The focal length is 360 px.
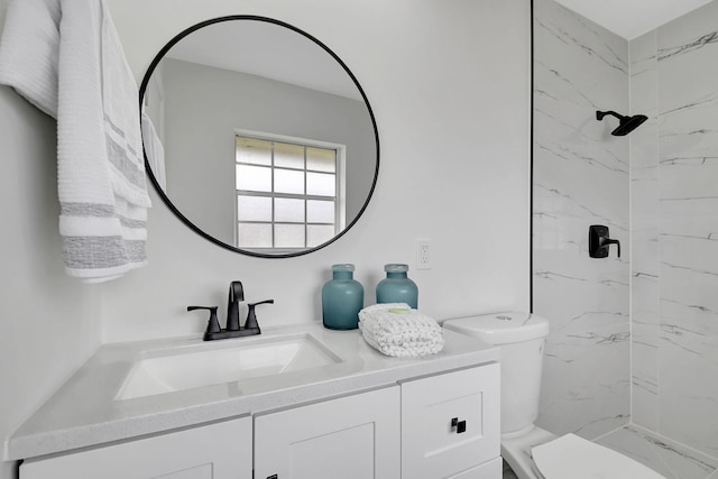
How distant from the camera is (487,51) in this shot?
161 centimetres

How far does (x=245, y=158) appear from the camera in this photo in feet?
3.66

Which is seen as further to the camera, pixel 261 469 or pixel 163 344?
pixel 163 344

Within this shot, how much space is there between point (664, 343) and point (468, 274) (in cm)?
137

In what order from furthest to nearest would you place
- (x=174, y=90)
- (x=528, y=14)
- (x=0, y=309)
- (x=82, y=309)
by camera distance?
(x=528, y=14) > (x=174, y=90) > (x=82, y=309) > (x=0, y=309)

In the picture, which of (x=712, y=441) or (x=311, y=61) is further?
(x=712, y=441)

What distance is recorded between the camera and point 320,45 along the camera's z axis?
4.00ft

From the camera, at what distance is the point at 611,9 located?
1.87 m

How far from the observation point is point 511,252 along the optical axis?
1660 mm

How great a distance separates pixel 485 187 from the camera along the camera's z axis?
1592 mm

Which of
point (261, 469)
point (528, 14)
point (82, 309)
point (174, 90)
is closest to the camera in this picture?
point (261, 469)

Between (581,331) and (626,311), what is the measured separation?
46 cm

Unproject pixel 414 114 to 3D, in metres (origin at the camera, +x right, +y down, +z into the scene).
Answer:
(0.22, -0.49, 1.41)

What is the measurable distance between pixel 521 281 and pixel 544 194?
17.6 inches

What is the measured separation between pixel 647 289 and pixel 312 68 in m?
2.18

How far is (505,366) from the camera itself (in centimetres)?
127

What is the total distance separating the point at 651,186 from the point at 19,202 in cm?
268

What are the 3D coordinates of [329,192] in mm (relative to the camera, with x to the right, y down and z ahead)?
(-104, -165, 1242)

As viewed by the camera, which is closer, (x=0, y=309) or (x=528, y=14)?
(x=0, y=309)

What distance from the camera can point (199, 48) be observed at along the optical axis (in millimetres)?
1058

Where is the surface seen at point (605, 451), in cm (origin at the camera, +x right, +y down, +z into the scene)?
(78, 67, 112)

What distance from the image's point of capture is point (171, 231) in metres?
1.04

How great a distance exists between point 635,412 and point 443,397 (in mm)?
1950
